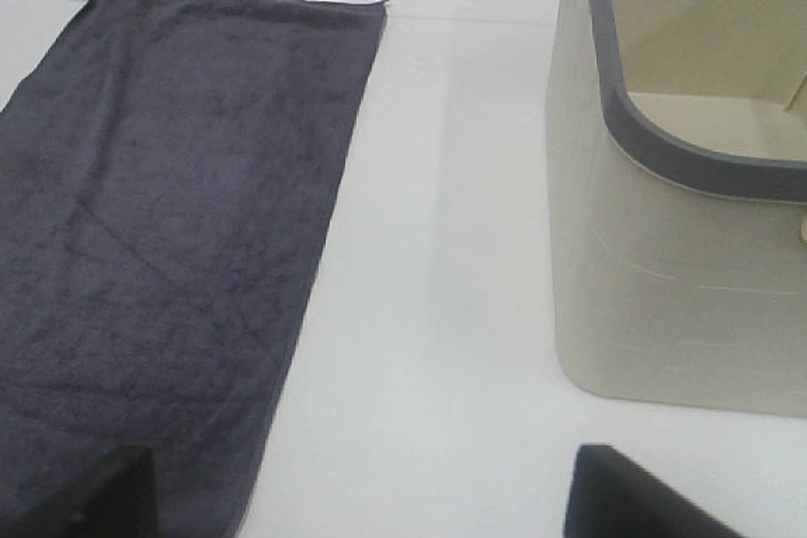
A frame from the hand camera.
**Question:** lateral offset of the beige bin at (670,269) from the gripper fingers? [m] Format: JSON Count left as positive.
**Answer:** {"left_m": -0.152}

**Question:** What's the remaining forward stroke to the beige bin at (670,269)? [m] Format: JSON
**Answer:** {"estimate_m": 0.217}

